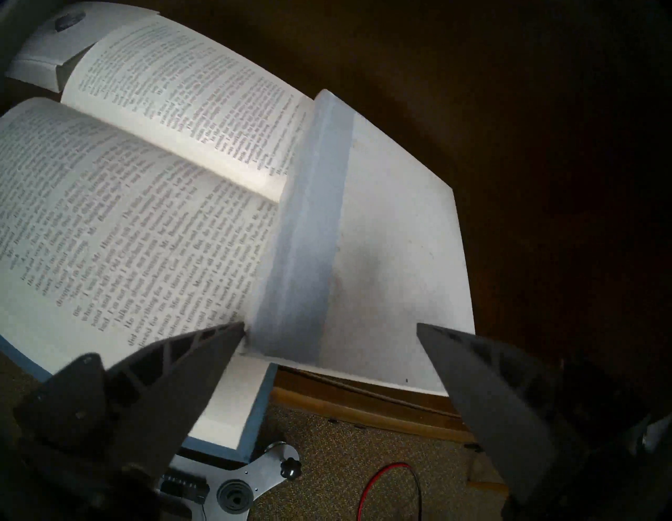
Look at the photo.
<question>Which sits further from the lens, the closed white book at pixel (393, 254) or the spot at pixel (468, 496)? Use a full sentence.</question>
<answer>Ranking the spot at pixel (468, 496) and the closed white book at pixel (393, 254) by depth, the farther comes out as the spot at pixel (468, 496).</answer>
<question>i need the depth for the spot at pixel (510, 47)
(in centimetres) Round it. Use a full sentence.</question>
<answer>From the lens, the spot at pixel (510, 47) is about 19 cm away.</answer>
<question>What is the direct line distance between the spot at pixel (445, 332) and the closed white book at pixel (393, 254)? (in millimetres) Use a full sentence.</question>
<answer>The distance separating the spot at pixel (445, 332) and the closed white book at pixel (393, 254) is roughly 83 mm.</answer>
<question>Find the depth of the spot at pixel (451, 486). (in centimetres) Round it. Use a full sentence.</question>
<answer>The camera sees the spot at pixel (451, 486) at a depth of 92 cm.</answer>
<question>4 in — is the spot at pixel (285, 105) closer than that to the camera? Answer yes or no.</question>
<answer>no</answer>
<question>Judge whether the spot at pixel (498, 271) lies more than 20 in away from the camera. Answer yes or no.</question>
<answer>no</answer>
